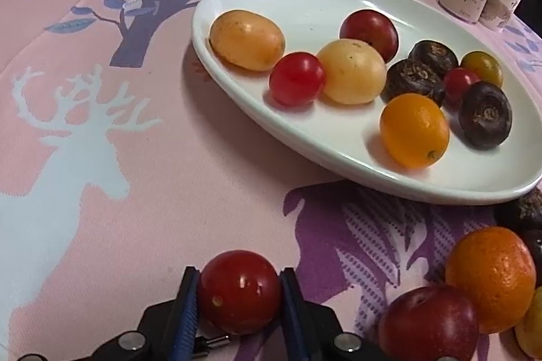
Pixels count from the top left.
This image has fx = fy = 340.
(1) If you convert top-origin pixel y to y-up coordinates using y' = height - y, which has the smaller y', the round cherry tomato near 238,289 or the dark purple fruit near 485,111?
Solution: The round cherry tomato
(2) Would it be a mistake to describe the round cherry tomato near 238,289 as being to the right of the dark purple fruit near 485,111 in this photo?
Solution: Yes
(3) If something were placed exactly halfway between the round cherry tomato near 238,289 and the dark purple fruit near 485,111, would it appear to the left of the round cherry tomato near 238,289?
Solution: No
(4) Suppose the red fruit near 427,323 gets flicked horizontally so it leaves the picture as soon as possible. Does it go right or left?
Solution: Right
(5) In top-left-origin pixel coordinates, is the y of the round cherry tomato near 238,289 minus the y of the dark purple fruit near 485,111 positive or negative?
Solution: Positive
